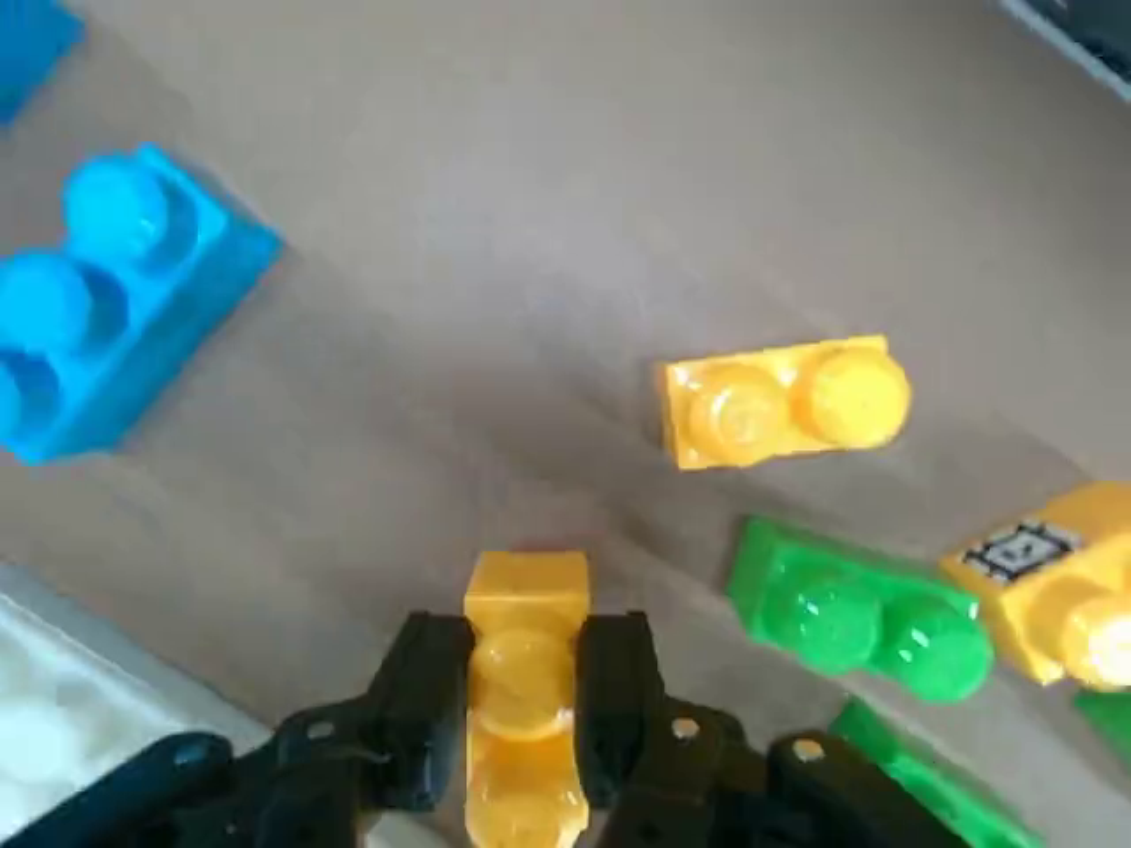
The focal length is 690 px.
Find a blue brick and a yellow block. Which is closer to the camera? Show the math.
Blue brick: at (106, 292), depth ~ 18.2 cm
Yellow block: at (525, 705), depth ~ 13.5 cm
Depths: 13.5 < 18.2
Closer: yellow block
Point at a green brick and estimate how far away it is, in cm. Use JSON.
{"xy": [863, 610], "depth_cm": 18.2}
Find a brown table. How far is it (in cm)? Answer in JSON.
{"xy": [478, 265], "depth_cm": 22.6}
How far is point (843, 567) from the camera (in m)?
0.197
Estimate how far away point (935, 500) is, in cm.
23.3
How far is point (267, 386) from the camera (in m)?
0.231
